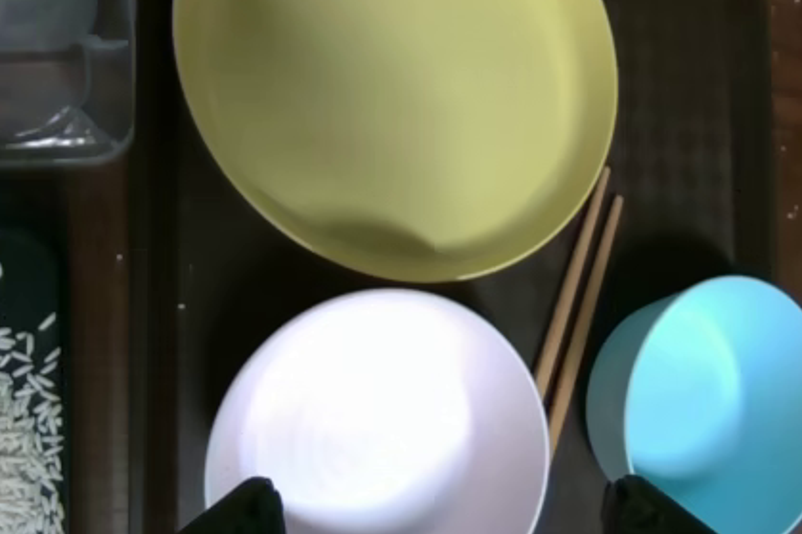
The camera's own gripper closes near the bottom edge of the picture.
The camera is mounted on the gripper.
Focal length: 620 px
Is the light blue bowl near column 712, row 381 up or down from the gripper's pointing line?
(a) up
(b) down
b
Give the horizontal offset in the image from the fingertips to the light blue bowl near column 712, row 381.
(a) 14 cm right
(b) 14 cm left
a
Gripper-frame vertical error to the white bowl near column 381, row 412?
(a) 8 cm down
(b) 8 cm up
a
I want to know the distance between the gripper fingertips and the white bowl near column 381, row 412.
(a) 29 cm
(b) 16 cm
b
